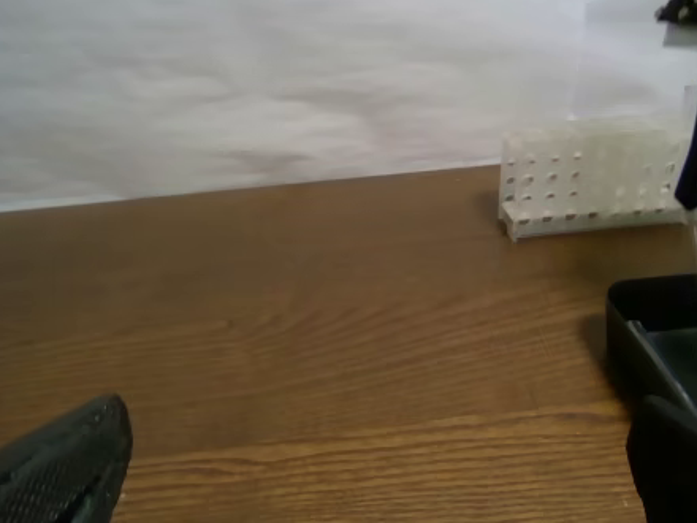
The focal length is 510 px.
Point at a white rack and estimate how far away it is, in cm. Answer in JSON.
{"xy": [588, 184], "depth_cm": 46.8}
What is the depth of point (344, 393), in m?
0.335
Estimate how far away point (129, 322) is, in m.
0.418
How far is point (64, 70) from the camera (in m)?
0.547
